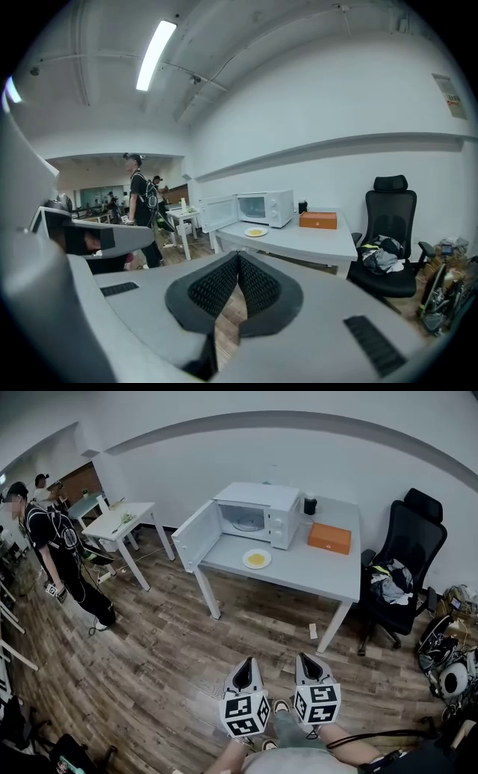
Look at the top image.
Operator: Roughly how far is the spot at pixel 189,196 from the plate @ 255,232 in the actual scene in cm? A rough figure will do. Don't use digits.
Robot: two hundred ninety-eight centimetres
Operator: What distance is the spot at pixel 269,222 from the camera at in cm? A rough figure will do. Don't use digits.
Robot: seventy-nine centimetres
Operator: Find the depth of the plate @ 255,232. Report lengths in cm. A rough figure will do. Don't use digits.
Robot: seventy-three centimetres
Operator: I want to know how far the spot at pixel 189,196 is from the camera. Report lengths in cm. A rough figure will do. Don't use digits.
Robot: three hundred twenty-three centimetres
